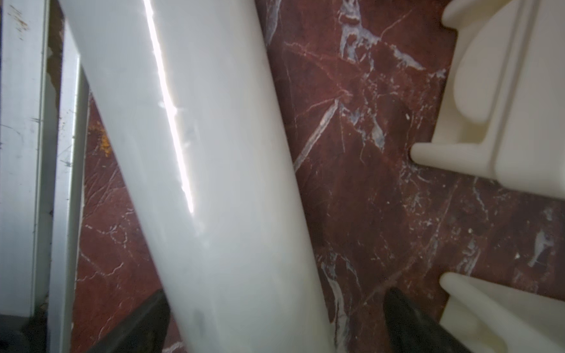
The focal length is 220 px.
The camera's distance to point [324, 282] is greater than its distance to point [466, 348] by 85 millimeters.
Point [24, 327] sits 129 millimeters from the camera.
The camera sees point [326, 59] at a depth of 127 millimeters.
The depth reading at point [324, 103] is 131 millimeters.
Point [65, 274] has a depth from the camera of 134 millimeters.
